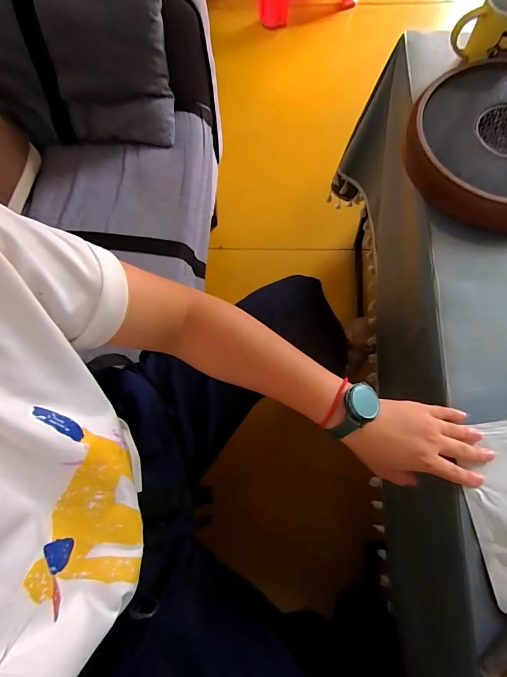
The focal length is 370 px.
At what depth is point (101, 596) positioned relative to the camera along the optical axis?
29.3 cm

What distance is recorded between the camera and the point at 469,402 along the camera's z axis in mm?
409

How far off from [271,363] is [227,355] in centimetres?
4.5

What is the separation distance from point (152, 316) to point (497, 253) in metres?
0.448

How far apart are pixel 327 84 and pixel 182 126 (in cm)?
98.5

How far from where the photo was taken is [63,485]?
275 mm

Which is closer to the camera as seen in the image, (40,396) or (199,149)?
(40,396)

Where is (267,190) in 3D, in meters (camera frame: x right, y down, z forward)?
(0.064, -0.658, 1.728)

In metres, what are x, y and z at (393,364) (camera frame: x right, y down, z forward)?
(0.192, 0.039, 0.498)

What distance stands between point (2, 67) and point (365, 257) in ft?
2.767

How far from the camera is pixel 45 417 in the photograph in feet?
0.863

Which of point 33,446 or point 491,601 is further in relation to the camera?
point 491,601

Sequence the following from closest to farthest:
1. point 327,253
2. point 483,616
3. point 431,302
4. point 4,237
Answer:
1. point 4,237
2. point 483,616
3. point 431,302
4. point 327,253

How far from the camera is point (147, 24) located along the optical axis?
76.7cm

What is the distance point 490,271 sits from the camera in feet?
1.559

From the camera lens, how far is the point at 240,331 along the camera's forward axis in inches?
14.32

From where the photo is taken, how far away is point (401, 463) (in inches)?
14.04

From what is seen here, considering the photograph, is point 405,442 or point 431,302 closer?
point 405,442

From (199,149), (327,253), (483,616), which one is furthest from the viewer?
(327,253)

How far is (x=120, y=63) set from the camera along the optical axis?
2.651ft

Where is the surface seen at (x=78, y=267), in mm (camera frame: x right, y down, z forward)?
(-130, -50, 285)

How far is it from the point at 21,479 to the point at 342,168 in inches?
35.90

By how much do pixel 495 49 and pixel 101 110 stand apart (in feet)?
2.444
